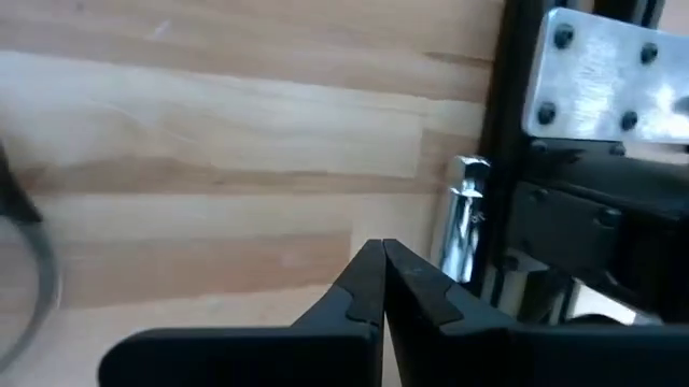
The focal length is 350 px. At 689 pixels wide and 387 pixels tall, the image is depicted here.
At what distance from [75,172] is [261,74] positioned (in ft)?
0.23

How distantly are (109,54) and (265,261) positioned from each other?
0.09 m

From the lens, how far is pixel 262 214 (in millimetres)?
142

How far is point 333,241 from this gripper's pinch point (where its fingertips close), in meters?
0.05

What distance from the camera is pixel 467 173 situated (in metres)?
0.15

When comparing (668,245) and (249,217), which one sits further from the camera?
(249,217)

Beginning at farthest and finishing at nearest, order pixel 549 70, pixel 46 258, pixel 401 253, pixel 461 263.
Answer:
pixel 461 263, pixel 549 70, pixel 46 258, pixel 401 253

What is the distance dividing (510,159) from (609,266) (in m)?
0.06

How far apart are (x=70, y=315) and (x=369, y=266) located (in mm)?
120

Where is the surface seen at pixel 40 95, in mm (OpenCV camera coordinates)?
(-96, -31, 106)

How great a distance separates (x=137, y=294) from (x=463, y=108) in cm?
16.0

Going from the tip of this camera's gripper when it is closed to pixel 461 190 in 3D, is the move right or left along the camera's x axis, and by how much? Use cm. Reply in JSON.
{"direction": "right", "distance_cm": 3.9}

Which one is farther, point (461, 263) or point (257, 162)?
point (461, 263)

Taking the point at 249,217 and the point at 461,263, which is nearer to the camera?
the point at 249,217

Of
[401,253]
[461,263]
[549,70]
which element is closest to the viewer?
[401,253]

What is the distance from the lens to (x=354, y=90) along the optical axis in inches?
5.58

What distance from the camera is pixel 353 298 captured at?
6.7cm

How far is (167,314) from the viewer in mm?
139

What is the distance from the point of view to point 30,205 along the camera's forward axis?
0.11m

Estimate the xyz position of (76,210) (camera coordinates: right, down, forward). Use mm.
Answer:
(-94, 6, 118)

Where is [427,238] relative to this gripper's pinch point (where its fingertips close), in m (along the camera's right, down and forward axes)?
(0.029, 0.004, 0.067)

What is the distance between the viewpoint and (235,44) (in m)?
0.12

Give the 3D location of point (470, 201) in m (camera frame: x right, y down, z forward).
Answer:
(0.054, 0.003, 0.157)

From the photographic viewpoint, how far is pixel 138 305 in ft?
0.44

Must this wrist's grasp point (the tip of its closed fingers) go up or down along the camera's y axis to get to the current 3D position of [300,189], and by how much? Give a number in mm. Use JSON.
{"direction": "up", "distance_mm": 20}

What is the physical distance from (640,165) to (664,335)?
124 millimetres

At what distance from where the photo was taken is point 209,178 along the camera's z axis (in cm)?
13.1
